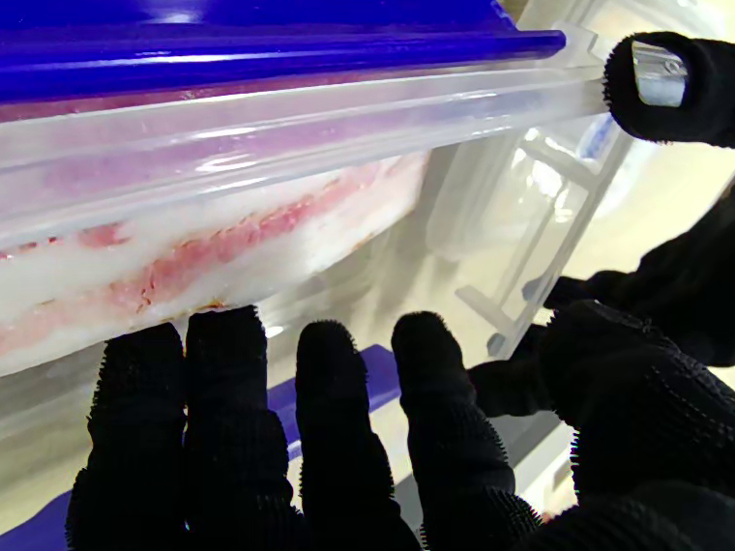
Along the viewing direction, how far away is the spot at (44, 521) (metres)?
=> 0.155 metres.
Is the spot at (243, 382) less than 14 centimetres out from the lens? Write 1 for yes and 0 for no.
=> 1
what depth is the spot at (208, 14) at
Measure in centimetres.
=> 10.2 centimetres.
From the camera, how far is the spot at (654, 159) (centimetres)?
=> 40.1 centimetres.
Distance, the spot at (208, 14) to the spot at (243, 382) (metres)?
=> 0.072 metres.
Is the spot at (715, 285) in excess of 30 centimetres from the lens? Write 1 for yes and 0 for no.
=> 0
